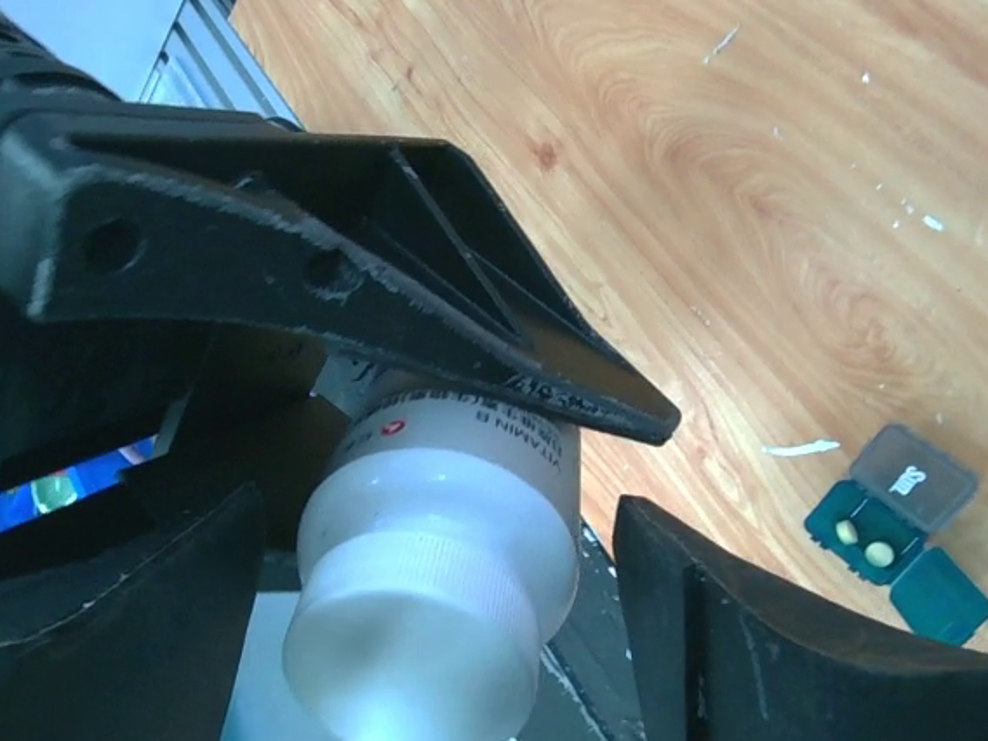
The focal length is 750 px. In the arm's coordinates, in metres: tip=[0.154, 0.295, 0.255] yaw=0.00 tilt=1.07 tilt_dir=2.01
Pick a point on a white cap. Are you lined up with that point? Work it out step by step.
White cap: at (414, 630)
Going straight down, the gripper lands at: (435, 503)
Offset right in the picture: about 0.024 m, after correcting for the viewing angle (in raw pixels, the point is left of the landing spot)
Offset up in the picture: about -0.015 m
Picture right, in the arm's axes = (cos(yaw), sin(yaw)) = (cos(0.00), sin(0.00)) = (1.000, 0.000)
Picture up, in the arm's axes = (-sin(yaw), cos(yaw)) = (0.000, 1.000)
Move = offset right * picture right + offset up * picture up = 0.024 * (1.000, 0.000) + (-0.015) * (0.000, 1.000) = (0.024, -0.015) m
Target = tip + move = (0.154, 0.295) + (0.024, -0.015) = (0.178, 0.280) m
Distance to move = sqrt(0.024^2 + (-0.015)^2) = 0.028 m
Lined up (within 0.02 m)? 0.028 >= 0.02, so no
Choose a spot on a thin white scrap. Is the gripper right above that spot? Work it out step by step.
Thin white scrap: at (823, 444)
Going straight down, the gripper lands at: (435, 503)
Offset right in the picture: about 0.017 m
Offset up in the picture: about 0.011 m
Picture right, in the arm's axes = (cos(yaw), sin(yaw)) = (cos(0.00), sin(0.00)) = (1.000, 0.000)
Picture up, in the arm's axes = (-sin(yaw), cos(yaw)) = (0.000, 1.000)
Move = offset right * picture right + offset up * picture up = 0.017 * (1.000, 0.000) + 0.011 * (0.000, 1.000) = (0.017, 0.011) m
Target = tip + move = (0.154, 0.295) + (0.017, 0.011) = (0.171, 0.306) m
Distance to move = sqrt(0.017^2 + 0.011^2) = 0.02025 m
Lined up (within 0.02 m)? 0.02025 >= 0.02, so no
